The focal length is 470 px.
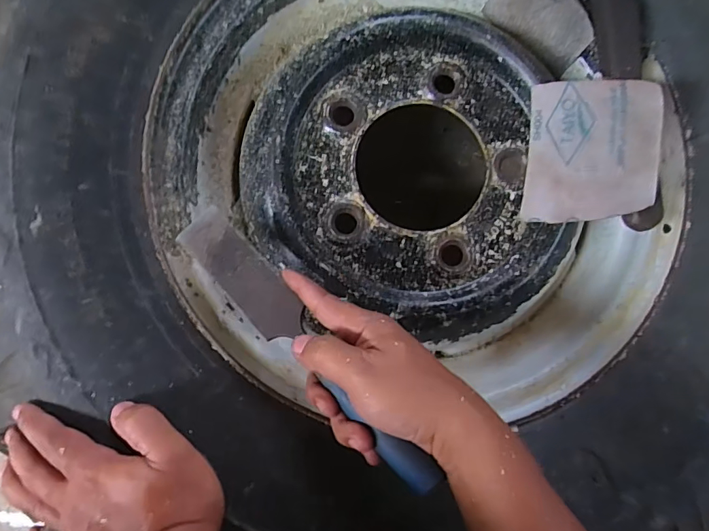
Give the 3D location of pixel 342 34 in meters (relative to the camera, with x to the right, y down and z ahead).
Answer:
(-0.010, -0.200, 0.407)

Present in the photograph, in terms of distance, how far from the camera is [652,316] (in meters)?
0.37

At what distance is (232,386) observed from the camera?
13.87 inches

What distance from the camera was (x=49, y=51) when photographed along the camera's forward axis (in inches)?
13.94

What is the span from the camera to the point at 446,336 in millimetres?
394

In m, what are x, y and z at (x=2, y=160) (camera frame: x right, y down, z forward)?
(-0.251, -0.075, 0.344)

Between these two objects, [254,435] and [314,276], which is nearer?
[254,435]

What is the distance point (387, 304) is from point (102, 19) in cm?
31.1

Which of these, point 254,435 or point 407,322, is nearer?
point 254,435

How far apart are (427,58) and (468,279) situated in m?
0.20

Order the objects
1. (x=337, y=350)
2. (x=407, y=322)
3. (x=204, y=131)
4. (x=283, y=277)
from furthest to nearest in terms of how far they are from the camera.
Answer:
(x=204, y=131) > (x=407, y=322) > (x=283, y=277) > (x=337, y=350)

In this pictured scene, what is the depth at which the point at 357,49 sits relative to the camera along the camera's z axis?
1.350ft

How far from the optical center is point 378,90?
0.42 meters

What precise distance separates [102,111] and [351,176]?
0.652 feet

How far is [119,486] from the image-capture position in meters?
0.29

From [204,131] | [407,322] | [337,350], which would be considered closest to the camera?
[337,350]

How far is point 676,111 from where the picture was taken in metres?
0.40

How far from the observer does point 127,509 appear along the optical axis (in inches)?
11.36

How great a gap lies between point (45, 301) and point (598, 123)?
0.44 metres

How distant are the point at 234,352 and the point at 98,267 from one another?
11.5 cm

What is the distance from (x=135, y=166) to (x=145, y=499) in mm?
239

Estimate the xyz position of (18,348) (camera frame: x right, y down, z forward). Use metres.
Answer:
(-0.233, 0.057, 0.335)

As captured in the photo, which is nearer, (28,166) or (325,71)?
(28,166)
